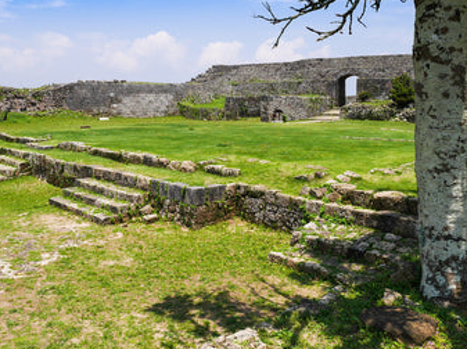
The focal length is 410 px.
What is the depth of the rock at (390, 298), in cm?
465.6
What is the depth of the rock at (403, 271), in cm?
523.0
